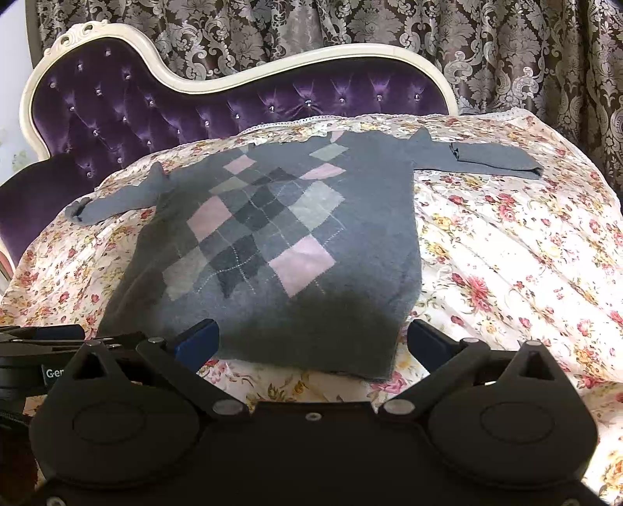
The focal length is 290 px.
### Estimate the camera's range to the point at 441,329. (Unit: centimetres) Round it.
~20 centimetres

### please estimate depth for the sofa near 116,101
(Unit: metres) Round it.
~0.60 metres

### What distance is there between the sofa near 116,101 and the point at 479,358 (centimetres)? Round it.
~94 centimetres

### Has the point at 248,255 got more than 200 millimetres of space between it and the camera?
yes

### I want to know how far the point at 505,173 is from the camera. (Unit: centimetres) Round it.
~37 centimetres

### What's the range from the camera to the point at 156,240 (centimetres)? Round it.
~33 centimetres

